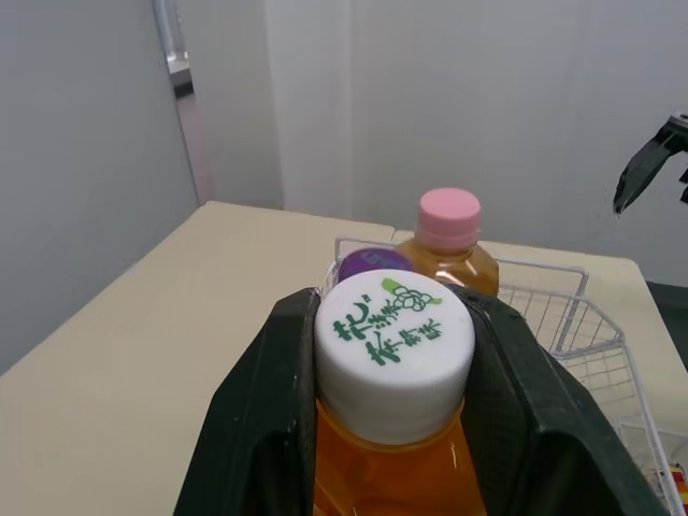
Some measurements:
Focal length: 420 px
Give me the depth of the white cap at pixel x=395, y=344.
7.6 centimeters or so.
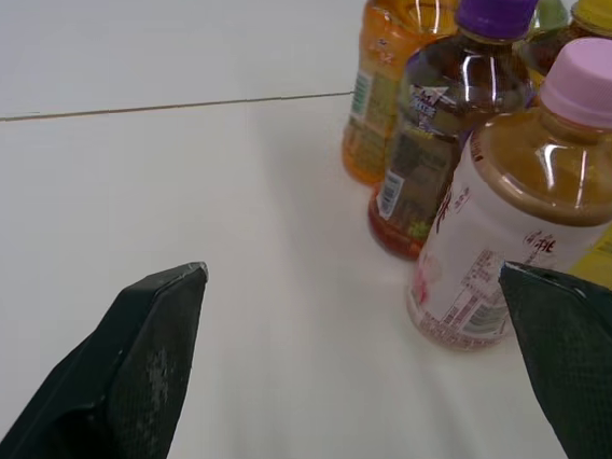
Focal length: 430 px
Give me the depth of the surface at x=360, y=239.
27.5 centimeters or so.
